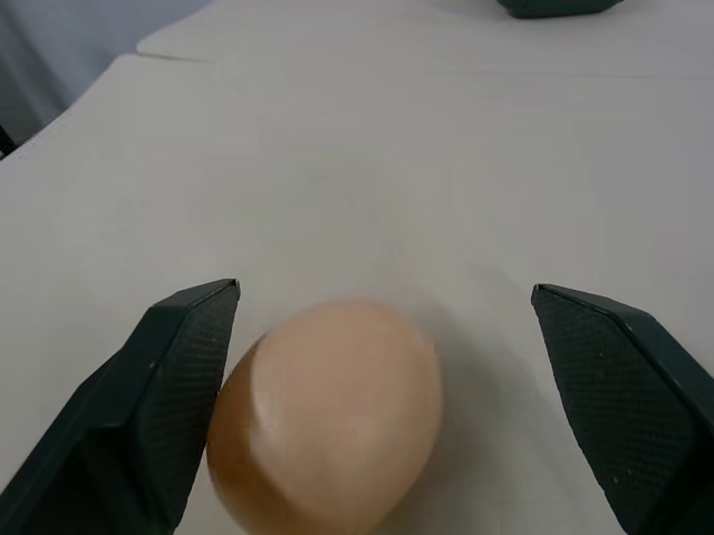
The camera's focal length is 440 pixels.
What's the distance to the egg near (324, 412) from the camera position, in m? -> 0.072 meters
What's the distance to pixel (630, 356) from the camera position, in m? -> 0.067 meters
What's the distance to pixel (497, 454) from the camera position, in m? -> 0.092 meters
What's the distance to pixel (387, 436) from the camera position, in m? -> 0.073 meters
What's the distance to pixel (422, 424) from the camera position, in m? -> 0.078 meters
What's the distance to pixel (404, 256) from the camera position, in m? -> 0.142 meters
